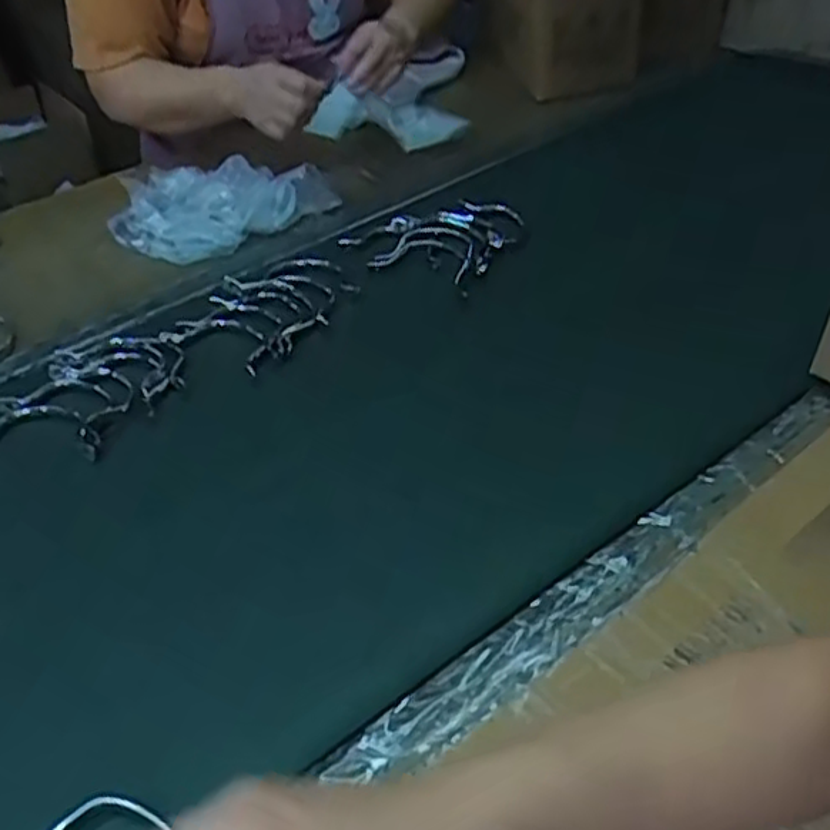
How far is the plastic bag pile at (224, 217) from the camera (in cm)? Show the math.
Edges: (109, 230), (333, 190)
Real span ≈ 24.7 cm
Apparent span = √((333 − 109)² + (230 − 190)²) = 228 px
Focal length ≈ 860 px
Distance from the camera = focal length × real span / apparent span = 860 × 24.7 / 228 = 93.2 cm
